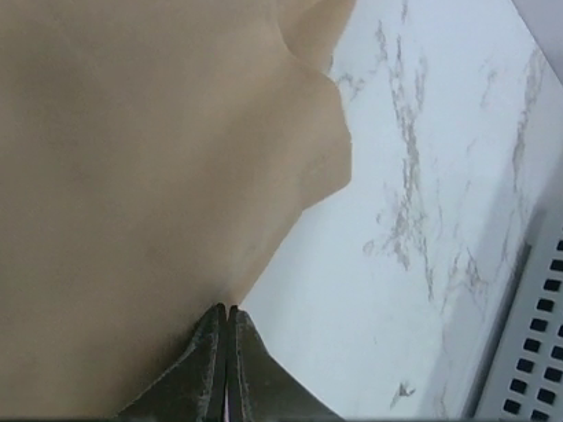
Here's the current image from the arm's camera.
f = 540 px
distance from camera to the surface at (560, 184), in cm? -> 32 centimeters.
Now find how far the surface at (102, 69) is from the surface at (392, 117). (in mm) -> Around 111 millimeters, point to point.
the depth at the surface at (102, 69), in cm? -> It's 12 centimeters away.
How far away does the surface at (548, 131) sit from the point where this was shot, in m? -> 0.30 meters, roughly.
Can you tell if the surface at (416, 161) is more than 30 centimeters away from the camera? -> No.
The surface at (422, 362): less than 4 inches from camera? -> No.
